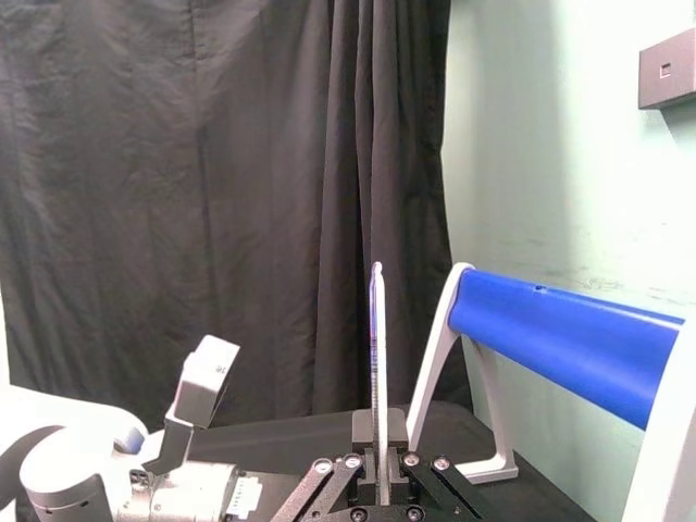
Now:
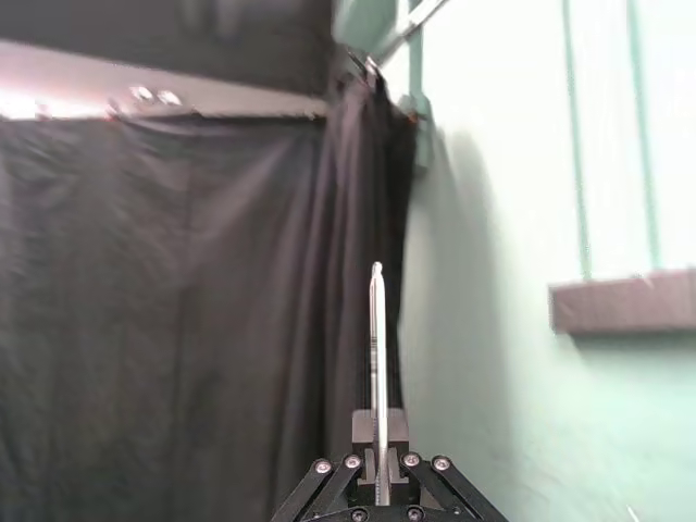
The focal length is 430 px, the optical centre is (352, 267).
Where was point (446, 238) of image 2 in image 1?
[495, 36]
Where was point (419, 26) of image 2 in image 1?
out of view
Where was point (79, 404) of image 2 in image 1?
[118, 255]
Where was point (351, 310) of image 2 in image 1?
[384, 123]
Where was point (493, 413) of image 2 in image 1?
[549, 229]
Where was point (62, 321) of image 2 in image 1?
[84, 174]
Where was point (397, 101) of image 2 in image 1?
out of view
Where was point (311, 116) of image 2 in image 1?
out of view
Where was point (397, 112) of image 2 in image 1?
out of view
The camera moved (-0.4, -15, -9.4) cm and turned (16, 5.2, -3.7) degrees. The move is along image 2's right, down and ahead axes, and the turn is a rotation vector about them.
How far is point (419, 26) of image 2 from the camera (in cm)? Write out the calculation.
Match in image 1: out of view, so can't triangulate
Estimated depth ≈ 158.2 cm
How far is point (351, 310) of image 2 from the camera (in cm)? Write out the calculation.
Match in image 1: (384, 123)
Lens distortion: small
Without the rotation = (384, 123) rotated by (-16, -5.2, 3.7) degrees = (349, 249)
Shift in y = 249 - 310 = -61 px
Pixels from centre = 249 - 267 = -18 px
Depth = (focal length · move down - pixels from centre · move ahead) / shift = (430 · (-15) - (-18) · (-9.4)) / (-61) = (-6450 - 169.2) / (-61) = -6619.2 / (-61) = 108.5 cm
